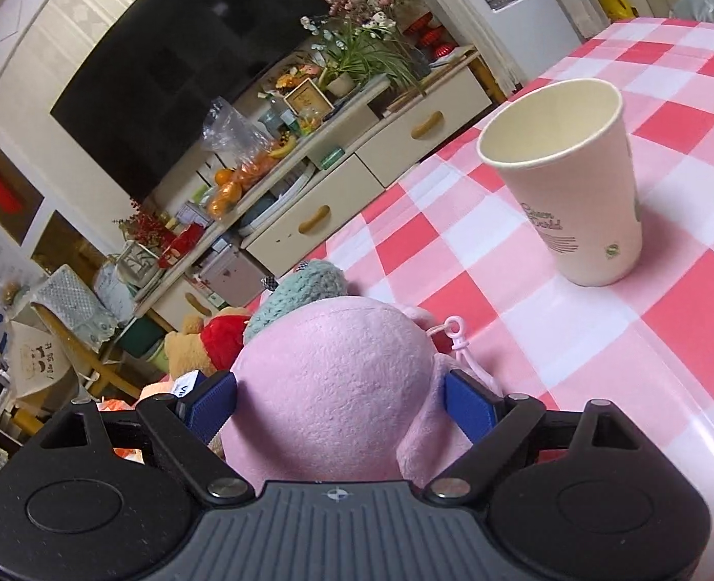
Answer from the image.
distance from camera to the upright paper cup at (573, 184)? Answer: 12.2 centimetres
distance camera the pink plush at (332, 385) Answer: 11.4 centimetres
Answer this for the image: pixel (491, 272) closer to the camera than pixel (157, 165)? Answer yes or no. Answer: yes
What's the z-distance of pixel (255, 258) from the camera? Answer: 138.8 centimetres
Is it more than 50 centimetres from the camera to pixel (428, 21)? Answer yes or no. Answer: yes
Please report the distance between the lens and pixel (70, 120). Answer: 118.7 centimetres
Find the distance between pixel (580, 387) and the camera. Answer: 13.2 centimetres
